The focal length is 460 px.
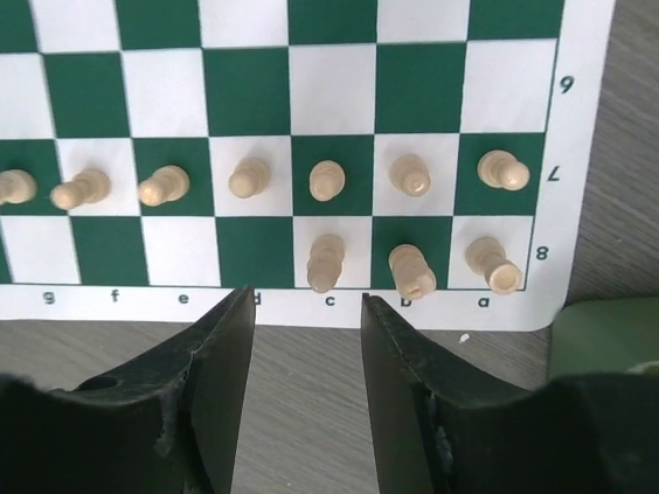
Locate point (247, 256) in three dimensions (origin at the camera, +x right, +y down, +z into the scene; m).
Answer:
(-0.040, 0.005, 0.221)

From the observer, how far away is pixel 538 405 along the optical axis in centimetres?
4.1

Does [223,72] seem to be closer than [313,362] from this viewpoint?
Yes

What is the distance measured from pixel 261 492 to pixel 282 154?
0.654ft

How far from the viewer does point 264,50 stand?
0.192m

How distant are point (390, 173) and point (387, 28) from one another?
0.060 meters

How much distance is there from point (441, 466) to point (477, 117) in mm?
168

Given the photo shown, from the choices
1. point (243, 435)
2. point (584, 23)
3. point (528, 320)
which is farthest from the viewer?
point (243, 435)

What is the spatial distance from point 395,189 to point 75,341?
0.187m

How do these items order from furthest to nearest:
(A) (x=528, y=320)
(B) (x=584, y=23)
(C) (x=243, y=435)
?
(C) (x=243, y=435), (A) (x=528, y=320), (B) (x=584, y=23)

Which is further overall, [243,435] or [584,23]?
[243,435]

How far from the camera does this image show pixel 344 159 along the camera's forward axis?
205 mm

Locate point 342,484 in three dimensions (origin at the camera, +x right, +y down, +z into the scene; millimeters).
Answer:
(8, 138, 265)

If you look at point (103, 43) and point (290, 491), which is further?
point (290, 491)

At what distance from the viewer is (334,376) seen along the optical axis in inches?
9.52

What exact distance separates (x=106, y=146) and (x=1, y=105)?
0.051m

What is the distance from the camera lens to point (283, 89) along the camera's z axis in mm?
197

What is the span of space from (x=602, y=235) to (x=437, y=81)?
10.4 centimetres

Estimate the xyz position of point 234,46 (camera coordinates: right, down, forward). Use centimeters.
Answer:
(-4.0, -8.5, 19.2)

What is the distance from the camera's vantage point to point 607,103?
195 millimetres

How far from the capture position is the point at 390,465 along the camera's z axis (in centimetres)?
9.5

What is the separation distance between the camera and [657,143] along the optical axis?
19.9cm

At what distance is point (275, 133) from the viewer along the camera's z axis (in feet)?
0.664
